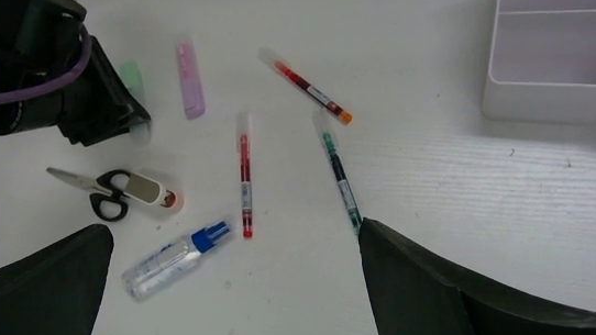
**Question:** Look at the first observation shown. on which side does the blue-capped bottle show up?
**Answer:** left

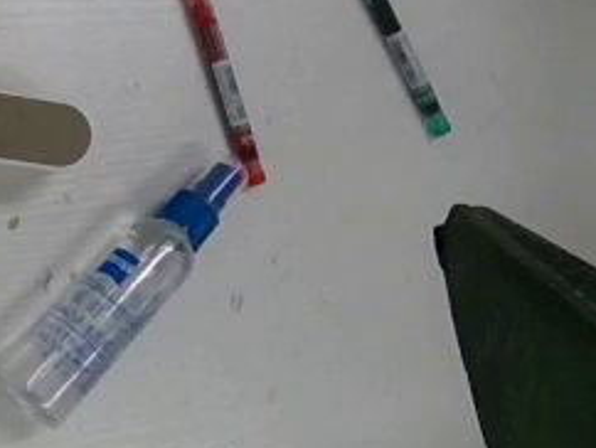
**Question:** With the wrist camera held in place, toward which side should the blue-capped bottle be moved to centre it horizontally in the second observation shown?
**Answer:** right

